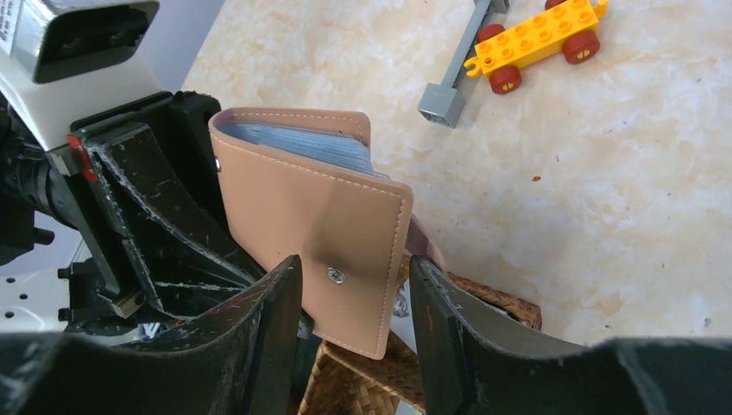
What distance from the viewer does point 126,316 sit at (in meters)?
0.183

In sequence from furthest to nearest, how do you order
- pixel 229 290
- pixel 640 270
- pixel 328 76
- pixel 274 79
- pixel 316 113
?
1. pixel 274 79
2. pixel 328 76
3. pixel 640 270
4. pixel 229 290
5. pixel 316 113

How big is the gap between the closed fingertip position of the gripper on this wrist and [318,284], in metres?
0.024

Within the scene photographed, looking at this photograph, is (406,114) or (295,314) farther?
(406,114)

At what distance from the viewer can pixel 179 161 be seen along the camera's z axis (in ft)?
0.597

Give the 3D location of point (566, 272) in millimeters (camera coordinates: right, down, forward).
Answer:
(166, 52, 308)

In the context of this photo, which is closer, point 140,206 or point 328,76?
point 140,206

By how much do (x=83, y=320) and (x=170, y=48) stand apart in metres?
0.463

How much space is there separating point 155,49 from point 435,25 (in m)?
0.486

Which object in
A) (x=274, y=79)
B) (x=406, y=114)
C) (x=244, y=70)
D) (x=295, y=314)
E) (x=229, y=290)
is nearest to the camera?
(x=295, y=314)

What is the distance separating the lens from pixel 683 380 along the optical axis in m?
0.031

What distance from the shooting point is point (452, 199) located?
36.7 centimetres

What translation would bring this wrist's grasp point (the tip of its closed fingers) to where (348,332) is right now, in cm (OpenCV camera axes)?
(-0.4, 3.6, 2.5)

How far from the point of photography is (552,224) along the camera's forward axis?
1.046 ft

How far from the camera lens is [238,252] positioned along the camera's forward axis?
170mm

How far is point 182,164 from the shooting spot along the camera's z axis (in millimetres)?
184

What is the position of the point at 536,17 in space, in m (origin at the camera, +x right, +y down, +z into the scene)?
(0.149, -0.169, 0.325)

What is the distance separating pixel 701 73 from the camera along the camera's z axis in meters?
0.284

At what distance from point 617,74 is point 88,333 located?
0.592 meters

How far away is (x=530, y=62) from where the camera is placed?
1.115 feet

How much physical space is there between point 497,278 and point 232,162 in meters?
0.268

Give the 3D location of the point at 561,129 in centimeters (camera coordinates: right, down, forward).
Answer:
(17.2, -7.1, 32.7)

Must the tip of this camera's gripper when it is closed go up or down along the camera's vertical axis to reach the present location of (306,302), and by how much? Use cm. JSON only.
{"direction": "down", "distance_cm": 2.3}

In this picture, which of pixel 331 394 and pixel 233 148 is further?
pixel 331 394

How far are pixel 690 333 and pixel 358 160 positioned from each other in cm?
28.7

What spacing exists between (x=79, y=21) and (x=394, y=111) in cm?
32.4

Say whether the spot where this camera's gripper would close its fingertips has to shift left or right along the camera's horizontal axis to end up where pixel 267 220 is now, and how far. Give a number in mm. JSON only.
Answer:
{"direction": "left", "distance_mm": 36}
